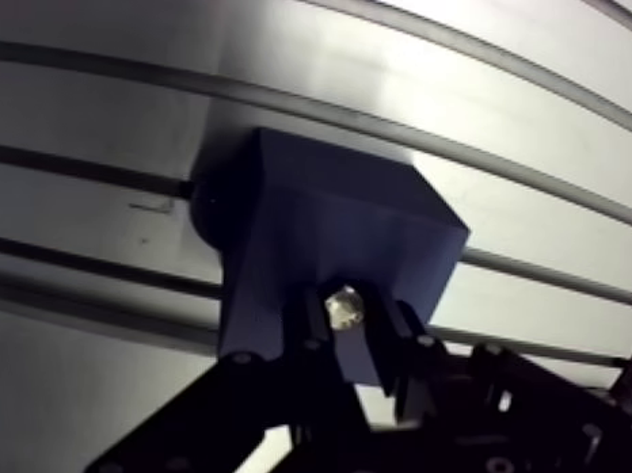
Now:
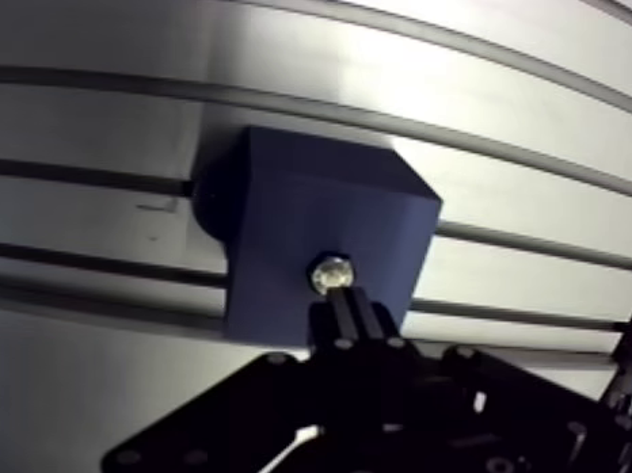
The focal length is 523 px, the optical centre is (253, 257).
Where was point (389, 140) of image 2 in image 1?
[409, 154]
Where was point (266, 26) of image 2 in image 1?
[286, 19]
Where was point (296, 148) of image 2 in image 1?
[311, 156]
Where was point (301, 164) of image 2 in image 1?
[318, 176]
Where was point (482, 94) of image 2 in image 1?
[509, 113]
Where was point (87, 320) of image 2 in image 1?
[68, 323]
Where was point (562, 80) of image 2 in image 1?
[591, 106]
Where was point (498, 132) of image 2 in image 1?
[522, 155]
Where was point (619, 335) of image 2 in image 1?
[618, 371]
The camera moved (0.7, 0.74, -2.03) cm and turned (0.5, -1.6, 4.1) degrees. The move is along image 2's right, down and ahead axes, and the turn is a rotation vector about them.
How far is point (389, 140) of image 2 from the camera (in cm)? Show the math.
In image 1: (409, 154)
Lens distortion: too large to triangulate
Estimated depth ≈ 24.8 cm
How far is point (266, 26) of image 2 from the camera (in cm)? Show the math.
In image 1: (286, 19)
Lens distortion: too large to triangulate
Estimated depth ≈ 22.2 cm
